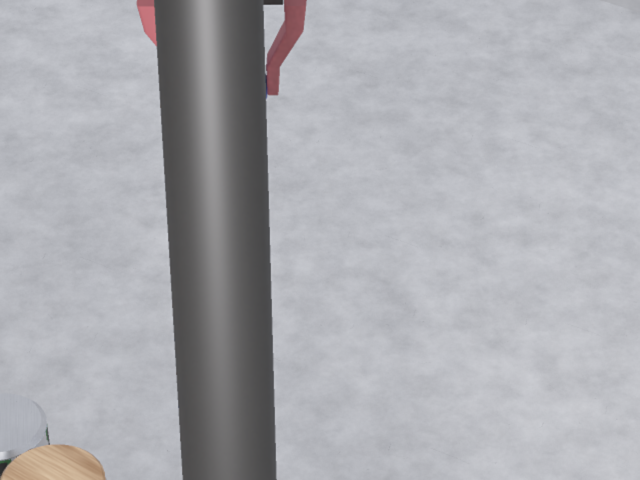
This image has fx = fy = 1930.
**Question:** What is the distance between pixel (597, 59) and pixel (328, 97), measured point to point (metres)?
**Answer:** Roughly 0.53 m

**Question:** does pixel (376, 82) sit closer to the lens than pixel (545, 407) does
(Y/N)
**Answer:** N

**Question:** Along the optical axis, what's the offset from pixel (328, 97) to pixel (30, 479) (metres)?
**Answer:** Roughly -2.22 m

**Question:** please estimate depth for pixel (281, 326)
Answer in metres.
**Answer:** Roughly 3.11 m

